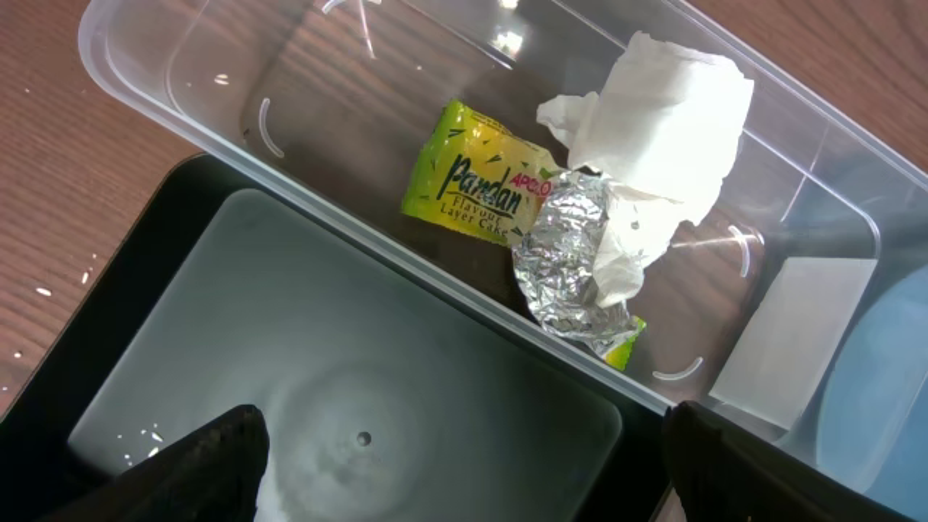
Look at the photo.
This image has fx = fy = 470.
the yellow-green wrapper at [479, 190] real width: 66 mm
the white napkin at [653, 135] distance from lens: 201 mm
